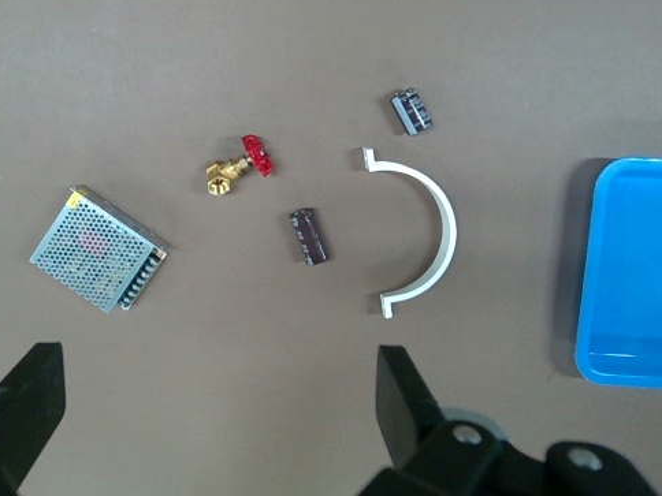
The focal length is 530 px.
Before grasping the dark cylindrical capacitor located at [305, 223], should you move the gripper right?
yes

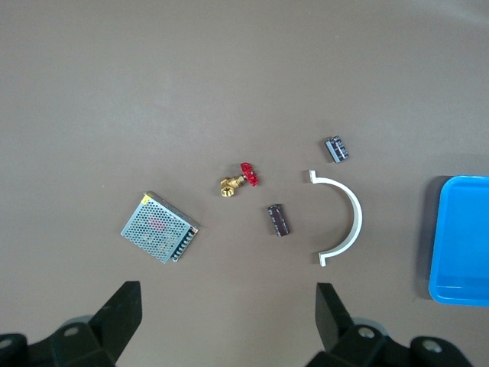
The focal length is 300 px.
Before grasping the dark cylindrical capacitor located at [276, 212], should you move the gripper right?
yes

